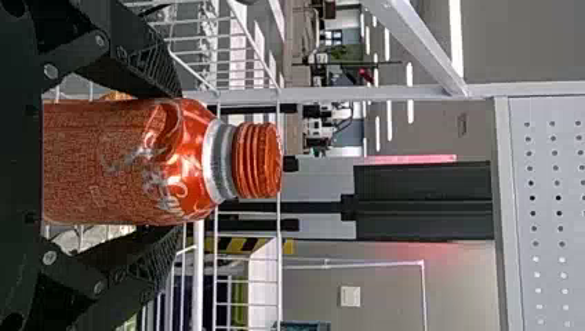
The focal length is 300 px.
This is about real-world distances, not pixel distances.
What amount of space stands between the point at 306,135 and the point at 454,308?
644.4 cm

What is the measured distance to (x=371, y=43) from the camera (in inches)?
297.40

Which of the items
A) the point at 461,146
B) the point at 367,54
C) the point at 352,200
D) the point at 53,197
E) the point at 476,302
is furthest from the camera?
the point at 367,54

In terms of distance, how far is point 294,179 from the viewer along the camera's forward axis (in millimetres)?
2018

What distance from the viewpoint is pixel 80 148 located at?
0.127 metres

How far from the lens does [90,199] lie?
130mm

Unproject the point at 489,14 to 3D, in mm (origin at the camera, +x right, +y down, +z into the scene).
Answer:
(1979, -1512, 2979)

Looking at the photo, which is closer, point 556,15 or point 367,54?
point 556,15

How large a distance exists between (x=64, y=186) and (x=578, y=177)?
44.4 cm

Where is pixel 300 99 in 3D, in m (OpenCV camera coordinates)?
(0.009, -0.078, 0.361)

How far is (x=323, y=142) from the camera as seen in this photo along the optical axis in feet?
26.272

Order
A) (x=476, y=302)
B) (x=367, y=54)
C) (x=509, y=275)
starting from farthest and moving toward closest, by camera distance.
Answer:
(x=367, y=54) > (x=476, y=302) > (x=509, y=275)

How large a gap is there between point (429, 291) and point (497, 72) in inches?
87.20

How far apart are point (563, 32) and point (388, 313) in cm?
231.7

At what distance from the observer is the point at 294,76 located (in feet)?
21.587

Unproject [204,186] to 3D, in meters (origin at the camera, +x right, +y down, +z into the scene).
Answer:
(-0.039, 0.010, 0.133)

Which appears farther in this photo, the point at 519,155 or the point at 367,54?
the point at 367,54

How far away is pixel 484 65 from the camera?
2.995 metres

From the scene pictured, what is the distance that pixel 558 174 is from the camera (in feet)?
1.039

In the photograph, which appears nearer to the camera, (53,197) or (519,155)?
(53,197)

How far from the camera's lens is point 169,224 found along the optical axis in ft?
0.483

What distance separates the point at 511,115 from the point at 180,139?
35.6cm

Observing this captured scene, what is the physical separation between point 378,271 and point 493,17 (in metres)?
2.765
